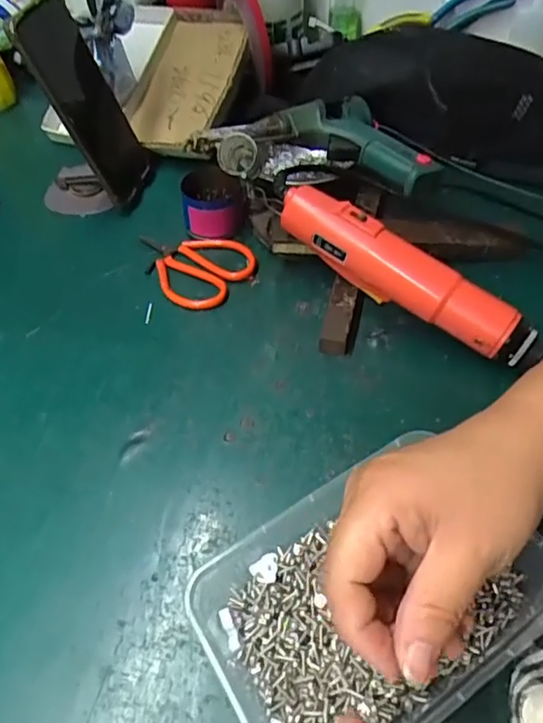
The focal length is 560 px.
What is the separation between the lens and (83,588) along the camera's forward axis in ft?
1.040

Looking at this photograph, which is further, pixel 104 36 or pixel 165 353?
pixel 104 36

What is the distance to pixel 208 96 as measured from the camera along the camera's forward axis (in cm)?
57.0

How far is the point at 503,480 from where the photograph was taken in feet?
0.715

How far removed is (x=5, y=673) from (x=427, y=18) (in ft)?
2.077

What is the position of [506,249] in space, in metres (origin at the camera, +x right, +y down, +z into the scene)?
(0.188, -0.090, 0.442)

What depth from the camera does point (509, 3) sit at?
1.725 ft

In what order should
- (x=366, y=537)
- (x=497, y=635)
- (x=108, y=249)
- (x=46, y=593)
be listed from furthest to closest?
(x=108, y=249) → (x=46, y=593) → (x=497, y=635) → (x=366, y=537)

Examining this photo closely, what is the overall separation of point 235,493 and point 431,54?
0.406 m

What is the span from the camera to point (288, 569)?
296 mm

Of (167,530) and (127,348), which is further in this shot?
(127,348)

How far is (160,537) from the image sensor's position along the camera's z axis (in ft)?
1.097

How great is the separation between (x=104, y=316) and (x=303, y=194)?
187 millimetres

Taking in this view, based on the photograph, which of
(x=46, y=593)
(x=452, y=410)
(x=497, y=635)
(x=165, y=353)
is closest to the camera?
(x=497, y=635)

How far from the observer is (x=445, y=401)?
374 mm

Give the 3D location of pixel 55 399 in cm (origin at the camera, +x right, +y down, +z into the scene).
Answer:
(-15.6, 2.8, 40.7)

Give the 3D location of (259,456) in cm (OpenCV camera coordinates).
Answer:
(-0.8, 6.2, 36.3)

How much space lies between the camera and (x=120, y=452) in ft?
1.227

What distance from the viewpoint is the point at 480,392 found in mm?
376

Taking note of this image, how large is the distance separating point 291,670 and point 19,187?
0.508 metres

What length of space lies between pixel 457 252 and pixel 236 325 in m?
0.187

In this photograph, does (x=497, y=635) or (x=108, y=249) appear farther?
(x=108, y=249)

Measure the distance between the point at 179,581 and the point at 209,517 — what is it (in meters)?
0.040
